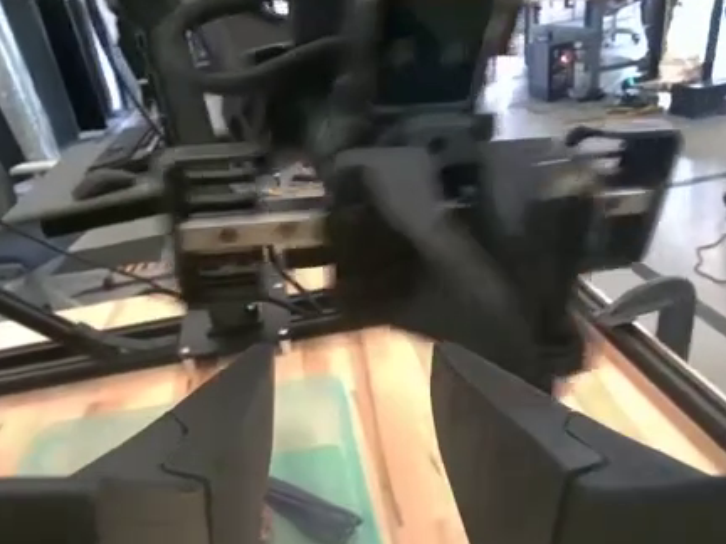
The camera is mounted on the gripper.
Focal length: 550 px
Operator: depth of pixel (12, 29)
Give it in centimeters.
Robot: 407.3
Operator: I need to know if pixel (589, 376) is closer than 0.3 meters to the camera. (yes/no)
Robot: No.
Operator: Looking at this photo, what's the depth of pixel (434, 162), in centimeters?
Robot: 18.1
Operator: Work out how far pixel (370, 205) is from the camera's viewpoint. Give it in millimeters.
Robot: 163
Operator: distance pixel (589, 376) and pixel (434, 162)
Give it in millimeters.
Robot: 388
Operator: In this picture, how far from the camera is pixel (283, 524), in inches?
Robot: 15.3
